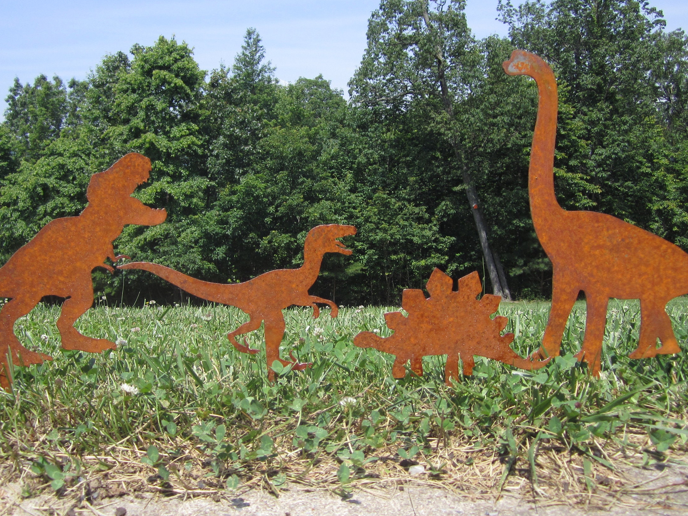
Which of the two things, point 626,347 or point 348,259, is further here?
point 348,259

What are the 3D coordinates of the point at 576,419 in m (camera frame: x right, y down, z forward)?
(0.99, 0.69, 2.67)

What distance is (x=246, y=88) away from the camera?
27.4 meters

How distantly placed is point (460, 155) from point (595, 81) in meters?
6.16

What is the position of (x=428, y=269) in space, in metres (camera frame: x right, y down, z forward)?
(3.06, 0.41, 22.84)

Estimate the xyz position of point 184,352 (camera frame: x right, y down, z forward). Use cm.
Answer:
(-96, 57, 376)

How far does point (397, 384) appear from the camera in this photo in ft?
10.3

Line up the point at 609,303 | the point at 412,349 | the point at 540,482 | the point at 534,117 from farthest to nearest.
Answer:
the point at 534,117, the point at 609,303, the point at 412,349, the point at 540,482

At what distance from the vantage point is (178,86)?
24.0 m

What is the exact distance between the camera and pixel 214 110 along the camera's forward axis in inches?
1051

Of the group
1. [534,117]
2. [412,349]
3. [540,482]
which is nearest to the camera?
[540,482]

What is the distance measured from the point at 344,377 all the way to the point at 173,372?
886 millimetres

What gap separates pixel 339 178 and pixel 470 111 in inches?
260

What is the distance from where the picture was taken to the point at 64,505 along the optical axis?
2.36 metres

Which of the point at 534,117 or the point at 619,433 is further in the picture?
the point at 534,117

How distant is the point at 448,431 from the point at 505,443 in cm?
26

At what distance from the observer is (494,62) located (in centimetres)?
2212

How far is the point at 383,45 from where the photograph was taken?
21928mm

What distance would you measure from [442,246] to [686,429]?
20.3 m

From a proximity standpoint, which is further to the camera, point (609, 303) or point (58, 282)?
point (609, 303)

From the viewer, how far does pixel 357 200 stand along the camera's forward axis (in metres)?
23.4

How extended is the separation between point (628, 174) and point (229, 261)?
16009 millimetres

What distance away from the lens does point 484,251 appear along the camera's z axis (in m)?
22.1
